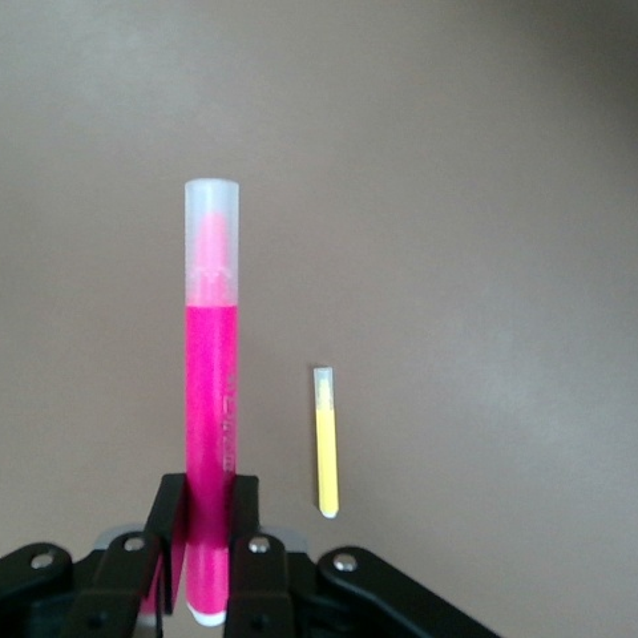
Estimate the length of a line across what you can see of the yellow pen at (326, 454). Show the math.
True size ≈ 13.5 cm
Opposite edges: (323, 367), (329, 517)
Size in the image = √((329 - 323)² + (517 - 367)²) = 150 px
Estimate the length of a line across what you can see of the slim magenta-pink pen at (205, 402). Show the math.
True size ≈ 1.4 cm
Opposite edges: (185, 402), (235, 402)
Size in the image = 235 - 185 = 50 px
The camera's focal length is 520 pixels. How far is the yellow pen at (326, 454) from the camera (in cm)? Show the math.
Distance = focal length · true size / size in the image = 520 · 13.5 / 150 = 46.8 cm
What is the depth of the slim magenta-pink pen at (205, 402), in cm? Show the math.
Distance = focal length · true size / size in the image = 520 · 1.4 / 50 = 14.6 cm
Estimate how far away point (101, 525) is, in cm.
45.4
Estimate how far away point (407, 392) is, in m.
0.442
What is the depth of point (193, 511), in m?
0.143
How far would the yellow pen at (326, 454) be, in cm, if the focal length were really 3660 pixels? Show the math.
Distance = focal length · true size / size in the image = 3660 · 13.5 / 150 = 329.4 cm
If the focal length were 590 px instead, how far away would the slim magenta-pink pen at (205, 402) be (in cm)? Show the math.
Distance = focal length · true size / size in the image = 590 · 1.4 / 50 = 16.5 cm
